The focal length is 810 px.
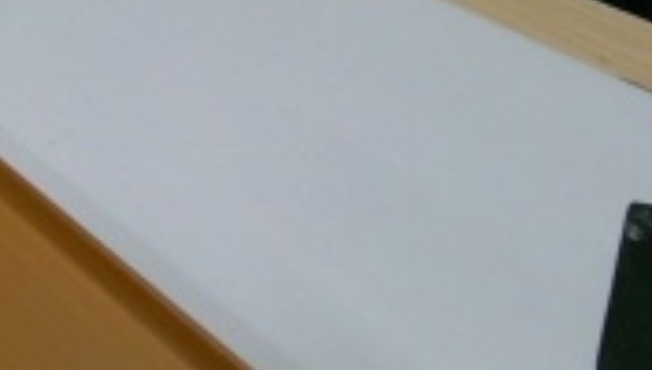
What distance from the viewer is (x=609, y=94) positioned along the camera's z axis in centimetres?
36.7

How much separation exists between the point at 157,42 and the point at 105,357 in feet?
0.560

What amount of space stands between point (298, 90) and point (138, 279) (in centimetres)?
13.0

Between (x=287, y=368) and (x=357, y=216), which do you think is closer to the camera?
(x=287, y=368)

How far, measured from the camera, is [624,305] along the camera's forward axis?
0.100 meters

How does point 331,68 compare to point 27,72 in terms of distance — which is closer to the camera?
point 27,72

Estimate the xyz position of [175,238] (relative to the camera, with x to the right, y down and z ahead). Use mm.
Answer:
(-53, 19, 279)

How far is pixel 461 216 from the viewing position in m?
0.305

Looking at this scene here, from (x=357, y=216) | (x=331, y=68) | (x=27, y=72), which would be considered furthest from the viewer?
(x=331, y=68)

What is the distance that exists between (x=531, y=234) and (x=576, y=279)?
0.021 m

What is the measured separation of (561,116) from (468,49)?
0.053 metres

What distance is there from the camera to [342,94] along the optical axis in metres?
0.347

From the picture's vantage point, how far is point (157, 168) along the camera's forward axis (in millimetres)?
302

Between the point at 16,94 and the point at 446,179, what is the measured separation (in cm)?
17.7

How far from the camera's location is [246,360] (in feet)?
0.816

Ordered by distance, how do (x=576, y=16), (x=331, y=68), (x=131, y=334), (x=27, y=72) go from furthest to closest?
(x=576, y=16)
(x=331, y=68)
(x=27, y=72)
(x=131, y=334)

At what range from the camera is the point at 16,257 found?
0.258 meters

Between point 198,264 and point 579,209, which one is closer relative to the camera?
point 198,264

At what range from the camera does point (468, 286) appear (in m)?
0.282

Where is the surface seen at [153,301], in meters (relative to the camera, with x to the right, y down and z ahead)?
(-0.053, 0.036, 0.244)

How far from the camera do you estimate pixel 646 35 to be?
0.437 m

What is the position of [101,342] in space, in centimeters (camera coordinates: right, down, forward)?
(-6.9, 4.9, 24.1)

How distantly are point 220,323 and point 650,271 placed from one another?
178mm
